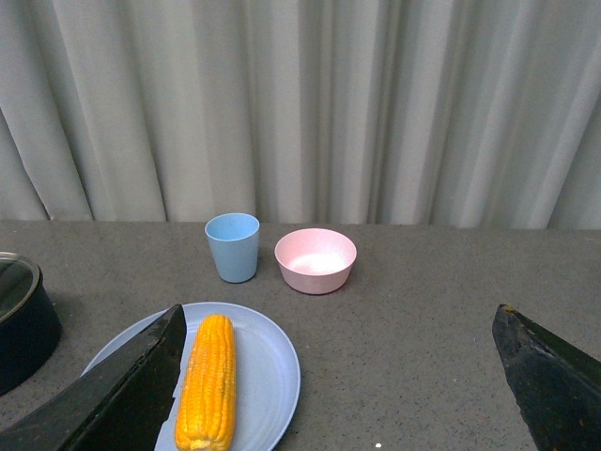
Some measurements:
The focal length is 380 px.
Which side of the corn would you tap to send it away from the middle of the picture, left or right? right
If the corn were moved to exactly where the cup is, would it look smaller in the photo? yes
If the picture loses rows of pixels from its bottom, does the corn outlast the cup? no
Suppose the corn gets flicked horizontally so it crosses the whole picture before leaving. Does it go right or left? right
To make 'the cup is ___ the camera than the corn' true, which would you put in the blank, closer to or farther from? farther from
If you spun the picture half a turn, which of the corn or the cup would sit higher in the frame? the corn
